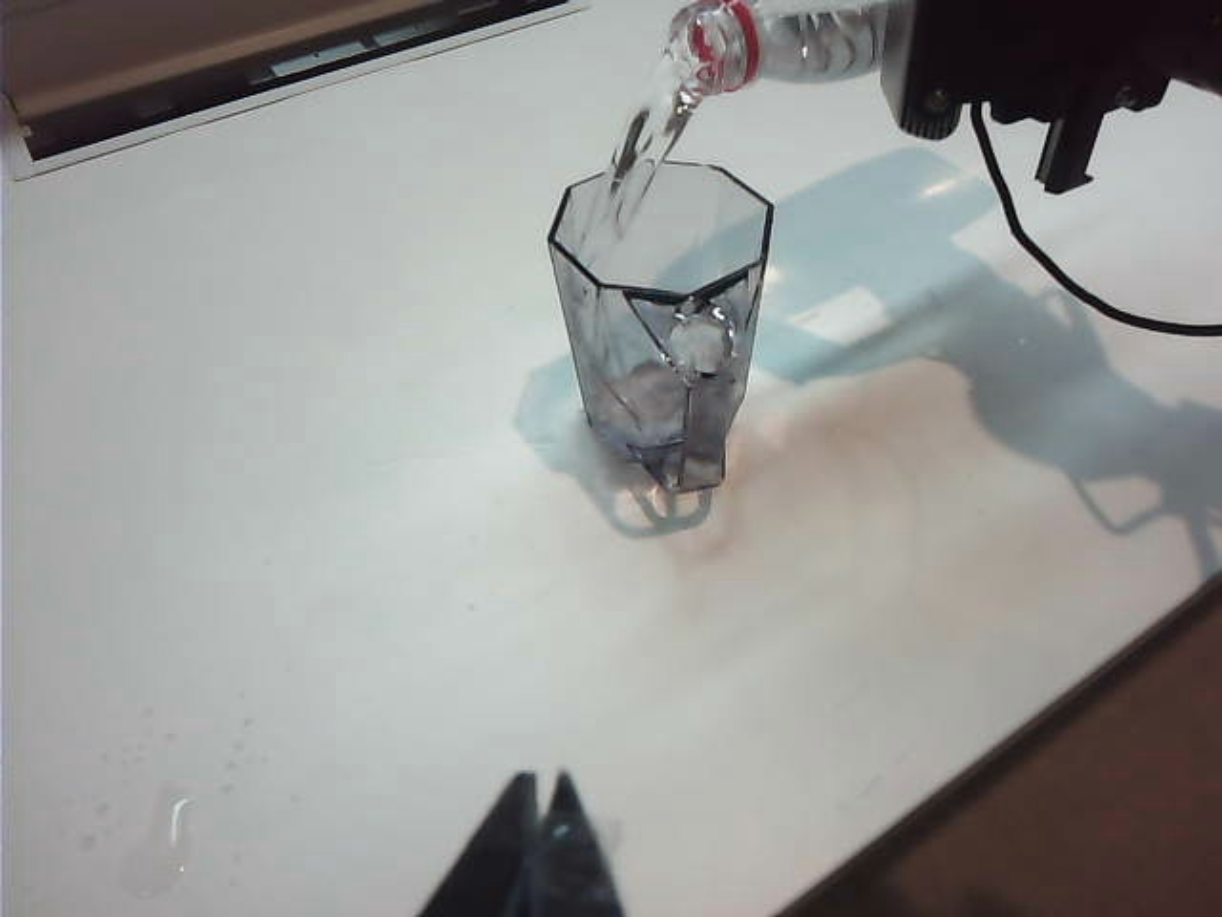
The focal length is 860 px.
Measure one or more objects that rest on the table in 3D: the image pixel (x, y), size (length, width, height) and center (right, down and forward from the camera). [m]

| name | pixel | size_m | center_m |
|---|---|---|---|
| clear plastic cup | [659, 312] | [0.093, 0.076, 0.106] | [0.017, -0.042, 0.341] |

